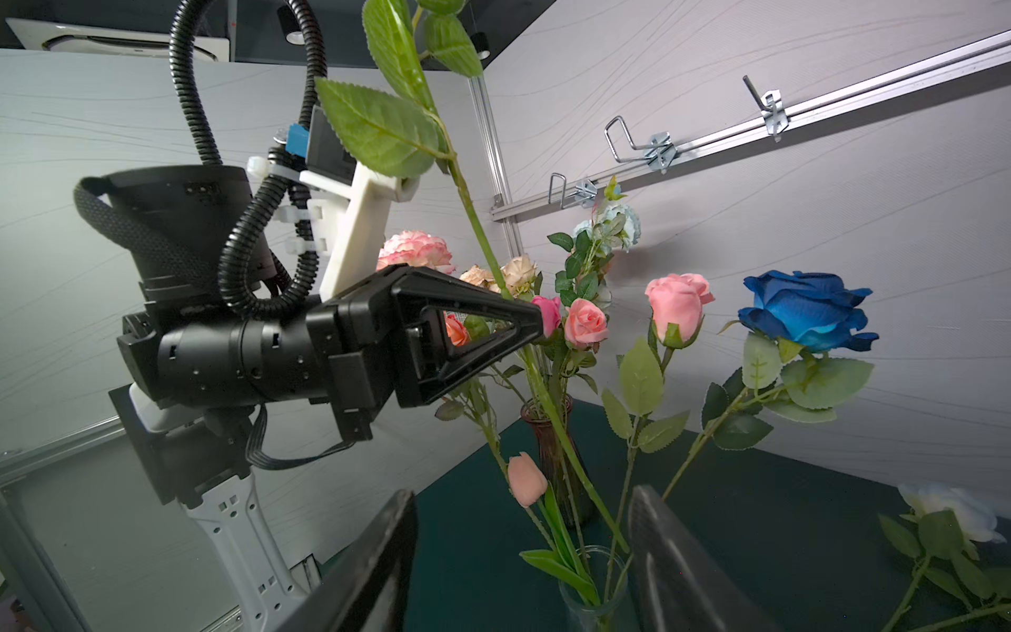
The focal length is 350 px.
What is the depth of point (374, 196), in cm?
18.1
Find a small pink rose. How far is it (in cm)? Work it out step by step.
Location: (587, 321)
Opposite edges: (573, 302), (593, 343)
Size in pixels = sqrt((593 - 573)^2 + (343 - 302)^2) = 46 px
True size: about 5.4 cm
Distance from the camera = focal length * true size / size in pixels = 350 * 5.4 / 46 = 41.1 cm
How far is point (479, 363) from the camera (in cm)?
21.6
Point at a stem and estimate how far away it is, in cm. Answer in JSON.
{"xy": [921, 567], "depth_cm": 45.2}
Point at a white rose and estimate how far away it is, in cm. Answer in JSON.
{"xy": [932, 496], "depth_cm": 52.4}
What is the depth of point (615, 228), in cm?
61.9
